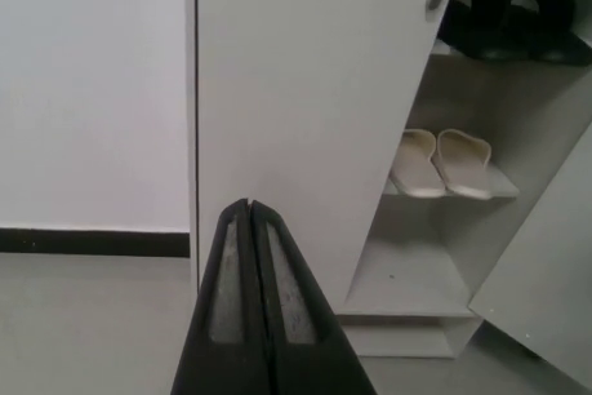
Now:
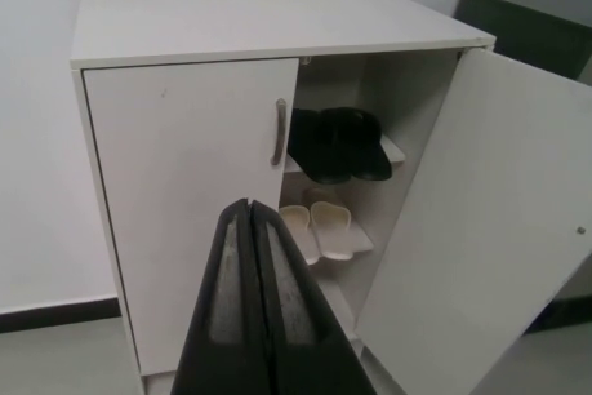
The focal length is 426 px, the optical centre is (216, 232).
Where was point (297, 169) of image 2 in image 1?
[448, 52]
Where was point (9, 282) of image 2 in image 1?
[72, 193]
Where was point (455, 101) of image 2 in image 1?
out of view
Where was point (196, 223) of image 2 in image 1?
[308, 88]
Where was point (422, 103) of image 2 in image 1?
out of view
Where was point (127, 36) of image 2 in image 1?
out of view
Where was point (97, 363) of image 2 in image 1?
[150, 301]
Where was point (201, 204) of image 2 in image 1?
[321, 57]
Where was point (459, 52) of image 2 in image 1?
out of view
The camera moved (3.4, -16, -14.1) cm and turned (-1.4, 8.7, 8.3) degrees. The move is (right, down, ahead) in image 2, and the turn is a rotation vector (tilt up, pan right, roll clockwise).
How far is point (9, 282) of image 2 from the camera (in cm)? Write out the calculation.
In image 1: (72, 193)
Lens distortion: small
Corrected for the turn = (72, 193) rotated by (1.4, -8.7, -8.3) degrees = (-10, 207)
Shift in y = 207 - 282 = -75 px
Pixels from centre = 207 - 232 = -25 px
Depth = (focal length * move down - pixels from centre * move ahead) / shift = (426 * (-16) - (-25) * (-14.1)) / (-75) = (-6816 - 352.5) / (-75) = -7168.5 / (-75) = 95.6 cm
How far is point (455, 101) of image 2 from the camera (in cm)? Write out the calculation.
In image 1: out of view, so can't triangulate
Depth by eye ≈ 56.9 cm
